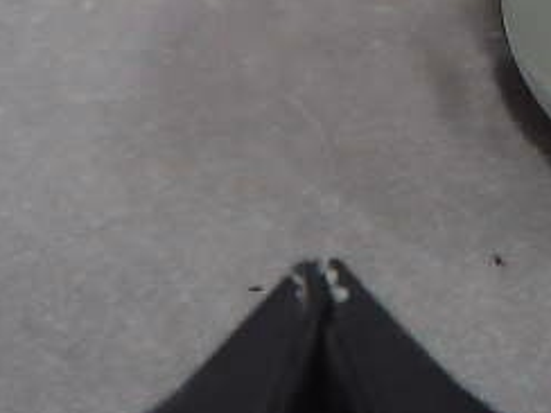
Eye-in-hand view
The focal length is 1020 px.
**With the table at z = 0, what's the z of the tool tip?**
The drop is 0.12 m.

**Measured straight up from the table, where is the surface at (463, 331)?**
It's 0.00 m up.

